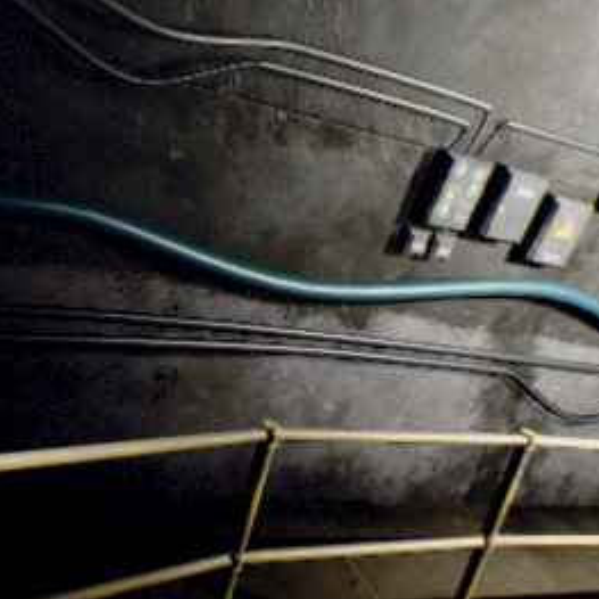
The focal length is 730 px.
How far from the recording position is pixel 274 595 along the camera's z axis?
354 cm

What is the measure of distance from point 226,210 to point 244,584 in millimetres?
1861

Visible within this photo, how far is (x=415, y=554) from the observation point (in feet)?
14.1

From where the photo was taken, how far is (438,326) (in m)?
4.49

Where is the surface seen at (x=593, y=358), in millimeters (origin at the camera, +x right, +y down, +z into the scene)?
(2000, 426, 5148)

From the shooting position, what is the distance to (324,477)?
4541 millimetres

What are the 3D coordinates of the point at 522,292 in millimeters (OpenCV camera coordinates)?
(1313, -25, 4457)

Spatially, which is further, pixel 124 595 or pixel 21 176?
pixel 124 595

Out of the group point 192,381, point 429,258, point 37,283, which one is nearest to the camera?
point 37,283

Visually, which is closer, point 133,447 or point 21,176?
point 133,447

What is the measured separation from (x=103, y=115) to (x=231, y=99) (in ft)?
1.96

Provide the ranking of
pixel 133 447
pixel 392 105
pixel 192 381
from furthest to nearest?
pixel 192 381 → pixel 392 105 → pixel 133 447

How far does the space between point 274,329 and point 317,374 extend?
1.71ft

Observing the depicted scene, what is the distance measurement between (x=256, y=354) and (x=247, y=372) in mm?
115

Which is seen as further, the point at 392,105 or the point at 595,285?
the point at 595,285

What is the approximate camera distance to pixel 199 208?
3506 mm

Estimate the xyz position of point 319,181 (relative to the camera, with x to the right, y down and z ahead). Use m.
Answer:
(0.09, -0.59, 3.74)

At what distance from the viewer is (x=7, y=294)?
10.1 feet

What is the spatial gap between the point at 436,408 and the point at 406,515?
73 cm

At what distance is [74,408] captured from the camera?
138 inches

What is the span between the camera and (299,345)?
398 centimetres

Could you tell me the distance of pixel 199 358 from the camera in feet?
12.5

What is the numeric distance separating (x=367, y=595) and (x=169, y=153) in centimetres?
245
